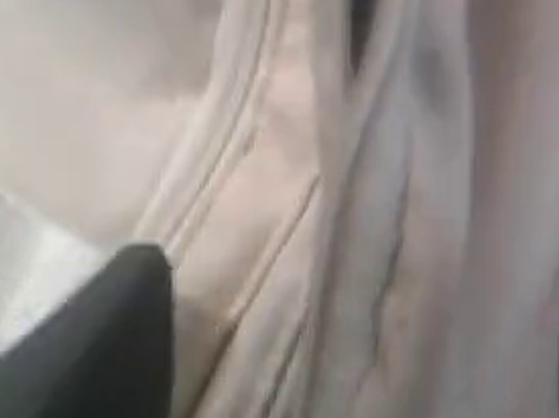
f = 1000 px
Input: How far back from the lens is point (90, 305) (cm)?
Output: Maybe 10.5 cm.
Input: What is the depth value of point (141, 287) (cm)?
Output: Roughly 10.8 cm from the viewpoint.
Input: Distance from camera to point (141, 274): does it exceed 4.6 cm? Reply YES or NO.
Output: YES
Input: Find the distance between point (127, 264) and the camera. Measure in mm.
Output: It's about 111 mm away.
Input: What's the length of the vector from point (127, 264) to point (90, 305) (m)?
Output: Just about 0.008 m.
